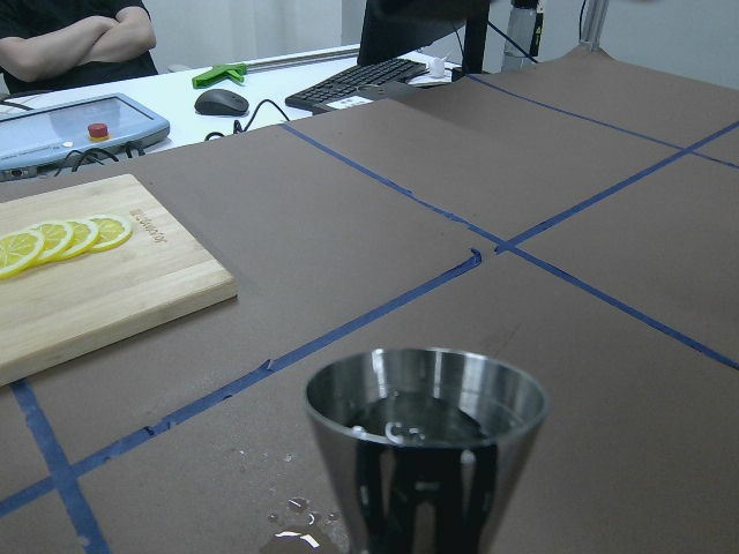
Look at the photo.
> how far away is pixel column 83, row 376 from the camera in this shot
Approximately 0.356 m.
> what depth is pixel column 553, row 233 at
Approximately 0.535 m.
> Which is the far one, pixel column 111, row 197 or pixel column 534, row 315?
Pixel column 111, row 197.
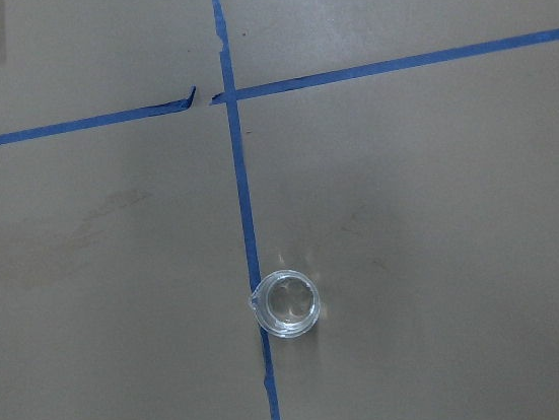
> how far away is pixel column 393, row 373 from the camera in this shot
Approximately 0.389 m.
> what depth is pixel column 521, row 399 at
Approximately 0.377 m.
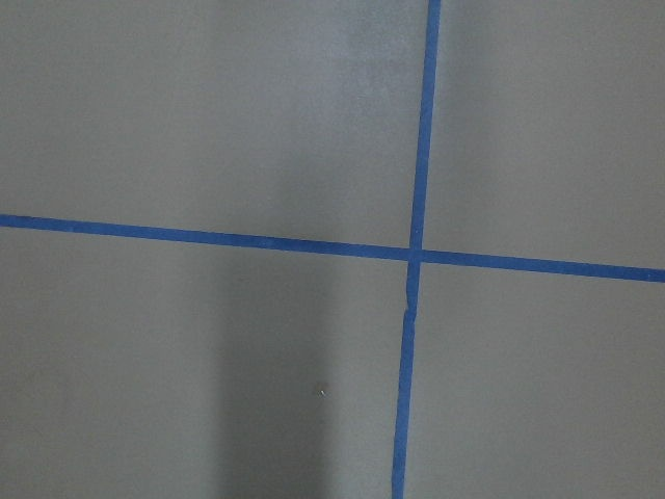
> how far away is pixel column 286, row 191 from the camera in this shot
Approximately 0.398 m.
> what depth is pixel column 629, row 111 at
Approximately 0.384 m.
